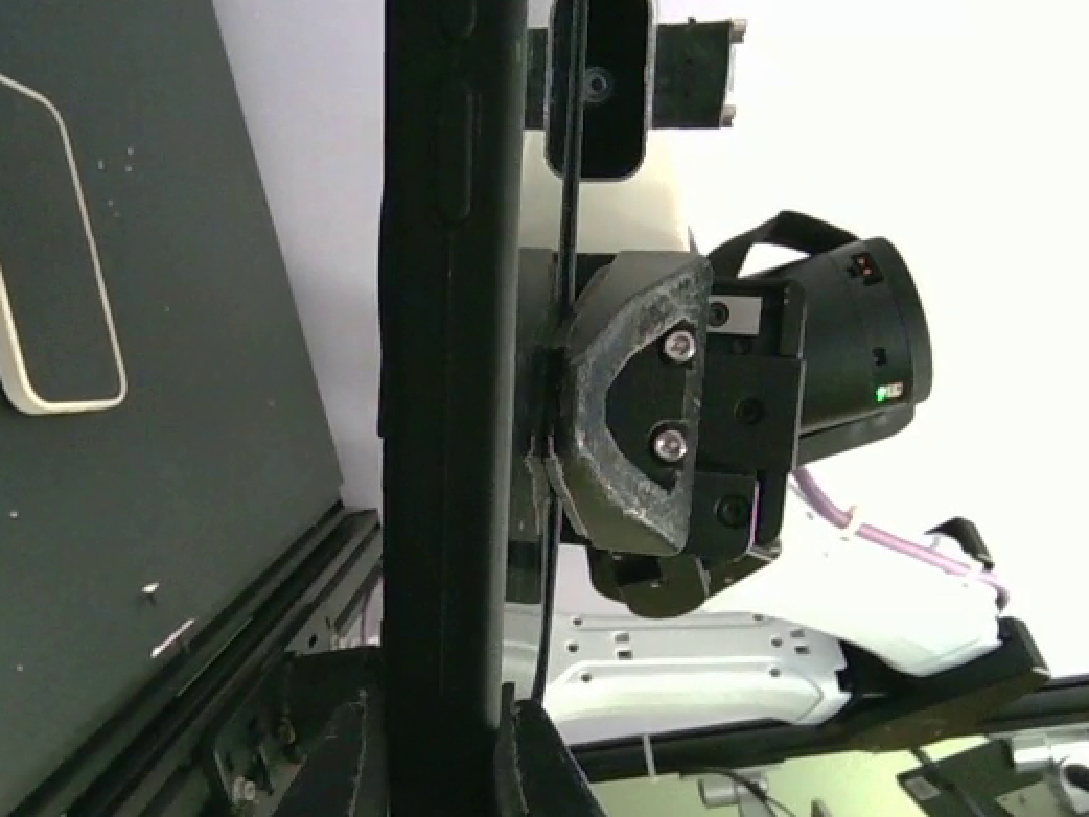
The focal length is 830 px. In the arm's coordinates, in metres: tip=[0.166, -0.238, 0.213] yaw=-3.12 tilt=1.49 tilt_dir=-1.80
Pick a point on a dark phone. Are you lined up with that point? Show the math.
Dark phone: at (439, 370)
Spot straight below the gripper: left of the picture
Error right in the picture ≈ -0.043 m, ignoring height (the point only appears right of the landing spot because of the viewpoint)
Error up in the picture ≈ 0.013 m
Picture right, in the arm's axes = (cos(yaw), sin(yaw)) = (cos(-3.12), sin(-3.12)) = (-1.000, -0.022)
Picture up, in the arm's axes = (-sin(yaw), cos(yaw)) = (0.022, -1.000)
Move = error right · picture right + error up · picture up = -0.043 · (-1.000, -0.022) + 0.013 · (0.022, -1.000) = (0.043, -0.012) m
New position = tip + move = (0.166, -0.238) + (0.043, -0.012) = (0.209, -0.250) m
Length of the move = √(0.043² + (-0.012)²) = 0.045 m
Lined up (within 0.02 m)? 0.045 ≥ 0.02, so no
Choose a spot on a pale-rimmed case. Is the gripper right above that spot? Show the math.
Pale-rimmed case: at (28, 235)
Spot straight below the gripper: left of the picture
Error right in the picture ≈ 0.014 m
Error up in the picture ≈ 0.289 m
Picture right, in the arm's axes = (cos(yaw), sin(yaw)) = (cos(-3.12), sin(-3.12)) = (-1.000, -0.022)
Picture up, in the arm's axes = (-sin(yaw), cos(yaw)) = (0.022, -1.000)
Move = error right · picture right + error up · picture up = 0.014 · (-1.000, -0.022) + 0.289 · (0.022, -1.000) = (-0.008, -0.289) m
New position = tip + move = (0.166, -0.238) + (-0.008, -0.289) = (0.158, -0.527) m
Length of the move = √((-0.008)² + (-0.289)²) = 0.289 m
Lined up (within 0.02 m)? 0.289 ≥ 0.02, so no
